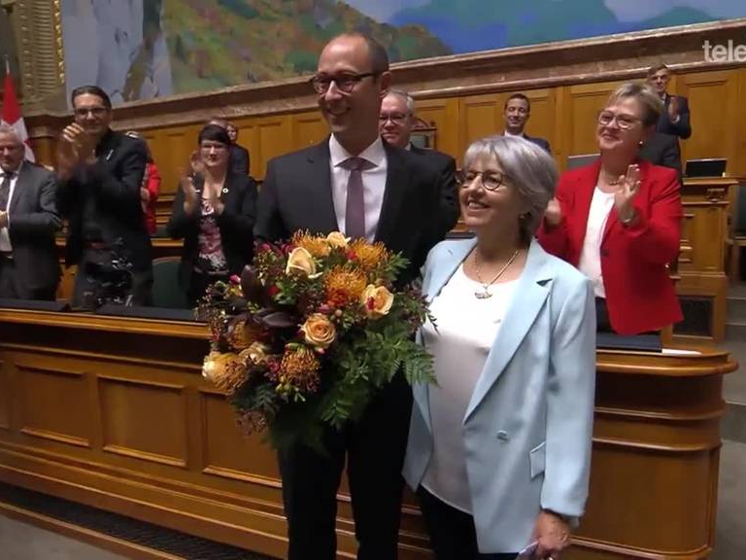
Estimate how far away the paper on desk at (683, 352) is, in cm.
169.8
